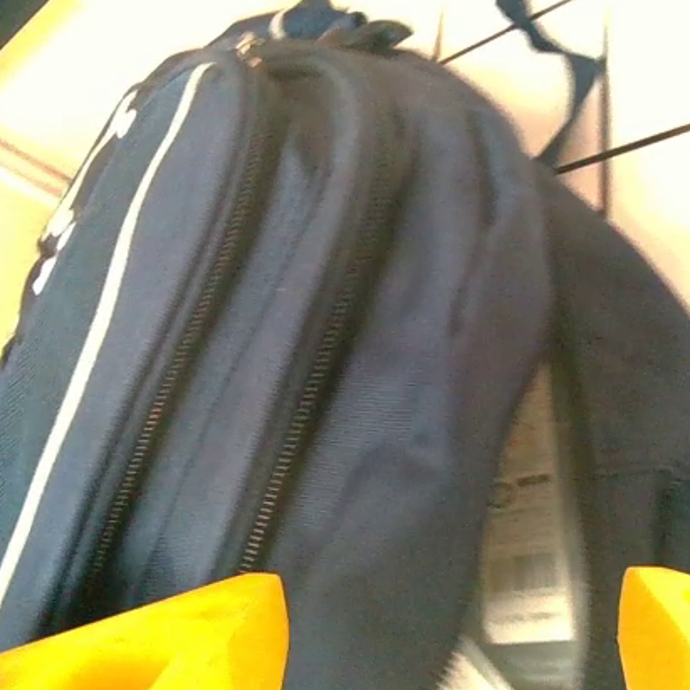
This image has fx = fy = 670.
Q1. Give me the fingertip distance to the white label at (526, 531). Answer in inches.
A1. Roughly 3.6 in.

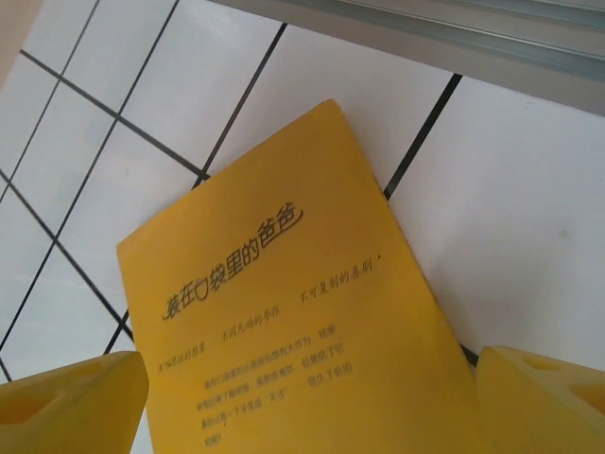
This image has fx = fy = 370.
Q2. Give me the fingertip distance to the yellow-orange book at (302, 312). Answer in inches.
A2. Roughly 2.1 in.

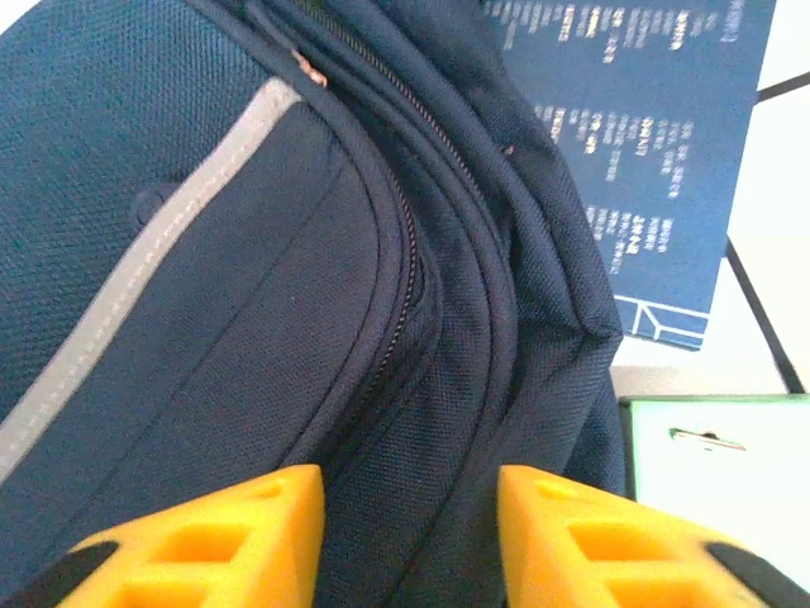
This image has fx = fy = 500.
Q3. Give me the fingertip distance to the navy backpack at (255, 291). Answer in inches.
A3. Roughly 2.1 in.

